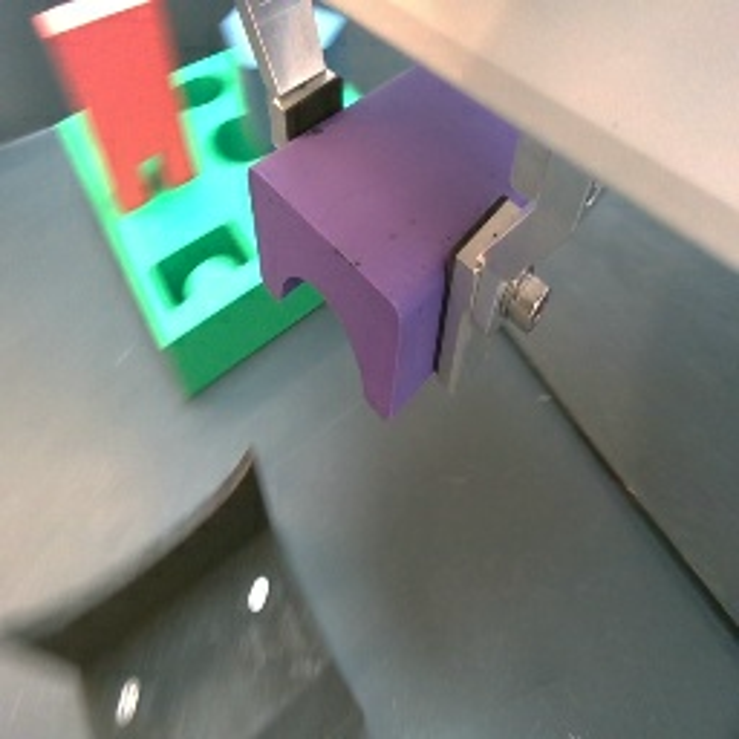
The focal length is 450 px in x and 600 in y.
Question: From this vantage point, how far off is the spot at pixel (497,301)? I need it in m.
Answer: 0.108 m.

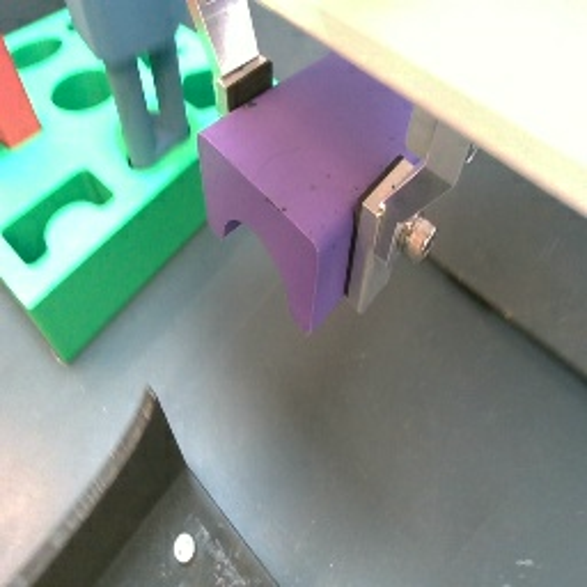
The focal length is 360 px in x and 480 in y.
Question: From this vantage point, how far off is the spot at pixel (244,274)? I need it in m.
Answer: 0.277 m.

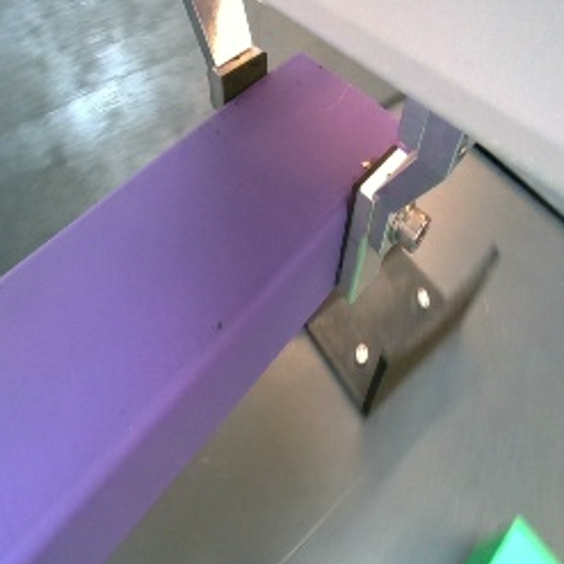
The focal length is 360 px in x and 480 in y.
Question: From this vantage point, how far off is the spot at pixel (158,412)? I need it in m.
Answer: 0.090 m.

